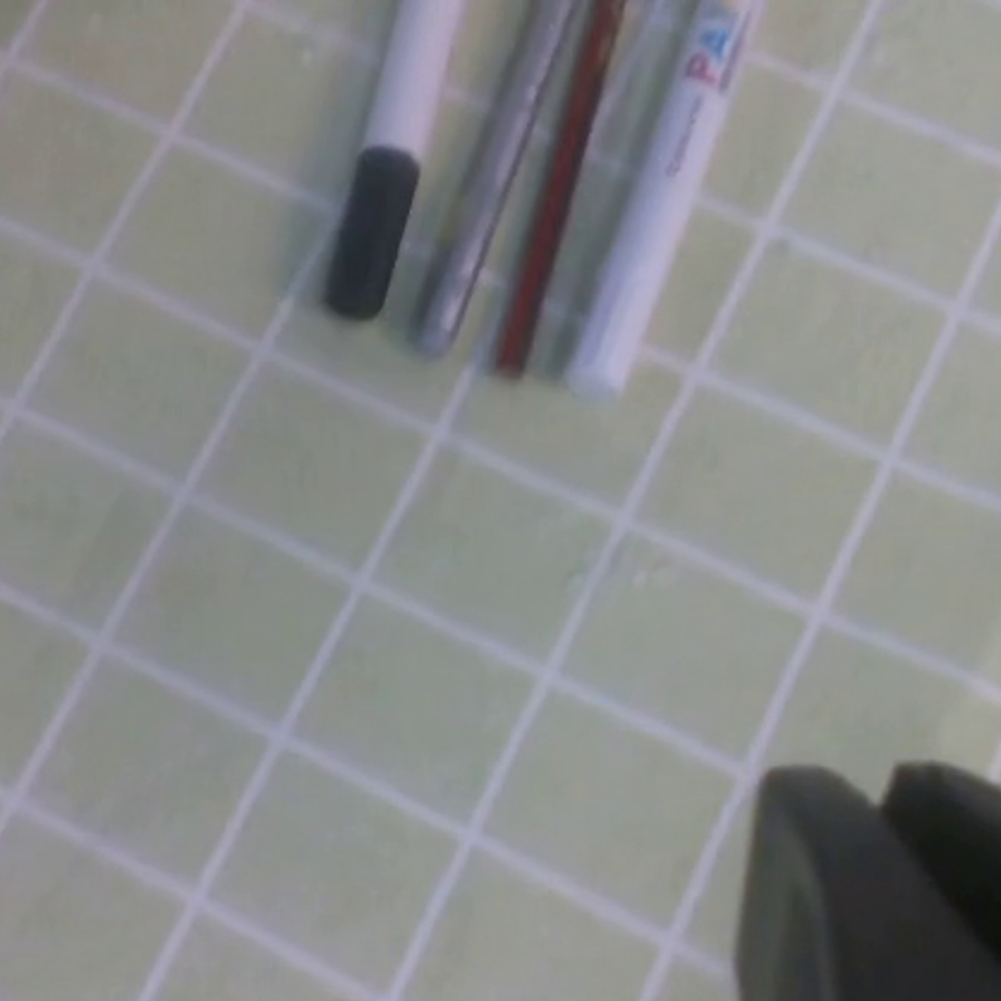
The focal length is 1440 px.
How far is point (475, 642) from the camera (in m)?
0.334
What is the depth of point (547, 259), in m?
0.350
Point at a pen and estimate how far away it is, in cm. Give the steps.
Pixel: (391, 161)
Endpoints: (362, 148), (420, 163)
Apparent size = sqrt((420 - 362)^2 + (163 - 148)^2) = 60 px
Real size: about 1.4 cm
Depth = focal length * real size / apparent size = 1440 * 1.4 / 60 = 33.6 cm
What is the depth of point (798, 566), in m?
0.332
